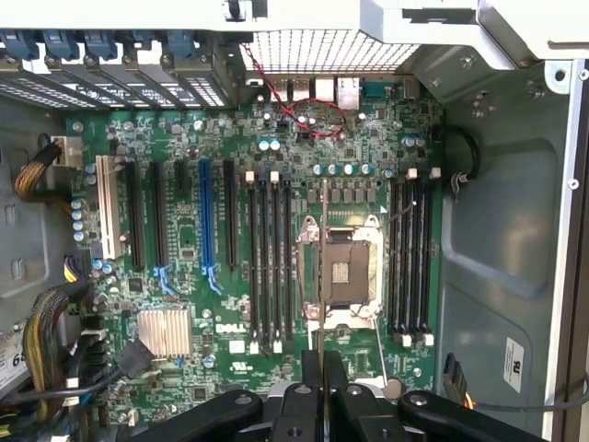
**Question:** Pixel (x=250, y=328) is it farther from camera than pixel (x=557, y=49)? Write 1 for yes and 0 for no.
**Answer:** 1

**Question:** I want to know how far pixel (x=204, y=224) is from the camera. Report lengths in millimetres. Roughly is fine.
**Answer:** 311

**Question:** Of pixel (x=132, y=63) and pixel (x=367, y=190), which sits deeper in the scene?
**Answer:** pixel (x=367, y=190)

**Question:** What's the distance between pixel (x=250, y=328) and pixel (x=132, y=63) (millimetres)? Roughly is fine.
**Answer:** 231

**Question:** Pixel (x=347, y=178) is how far from the camera (millimetres)? Roughly is fine.
**Answer:** 318

**Question:** Roughly how far is pixel (x=557, y=49) from pixel (x=204, y=224) in the actual scene (millimetres)? Roughly is fine.
**Answer:** 258

**Question:** Estimate the real-world distance between pixel (x=126, y=135) and pixel (x=347, y=178). Report lengths in millimetres. Roughly is fine.
**Answer:** 193

**Question:** what depth is pixel (x=126, y=135) at
Report lengths in millimetres. Roughly is fine.
**Answer:** 307

